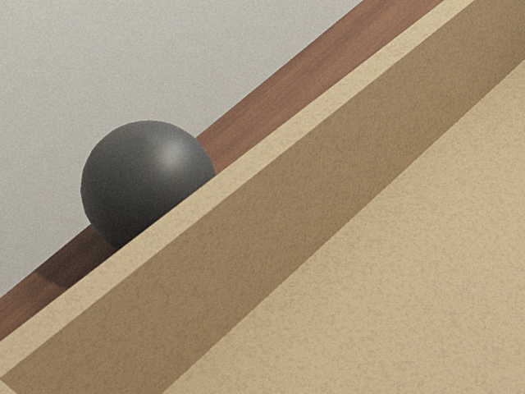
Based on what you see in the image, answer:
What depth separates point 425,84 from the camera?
40.8 centimetres

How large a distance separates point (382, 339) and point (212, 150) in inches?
5.40

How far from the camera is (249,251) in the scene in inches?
13.67

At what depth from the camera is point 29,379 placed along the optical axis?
10.76 inches

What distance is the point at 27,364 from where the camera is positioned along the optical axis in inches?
10.59

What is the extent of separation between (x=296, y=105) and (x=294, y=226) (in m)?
0.122

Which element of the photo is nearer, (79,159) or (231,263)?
(231,263)

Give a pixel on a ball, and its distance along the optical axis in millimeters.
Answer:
(140,177), 359 millimeters

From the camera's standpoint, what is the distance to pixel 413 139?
0.426m

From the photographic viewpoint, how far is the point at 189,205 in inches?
12.31

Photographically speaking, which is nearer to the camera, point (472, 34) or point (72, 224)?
point (472, 34)

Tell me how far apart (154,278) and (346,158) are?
0.111 meters

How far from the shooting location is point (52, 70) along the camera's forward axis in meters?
0.796

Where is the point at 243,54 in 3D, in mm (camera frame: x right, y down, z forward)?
(-22, -161, 1049)

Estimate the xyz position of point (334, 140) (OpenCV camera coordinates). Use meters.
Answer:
(0.028, -0.022, 0.361)

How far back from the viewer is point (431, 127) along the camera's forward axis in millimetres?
436

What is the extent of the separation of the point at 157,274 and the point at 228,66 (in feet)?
2.462

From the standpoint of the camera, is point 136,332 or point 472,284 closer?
point 136,332
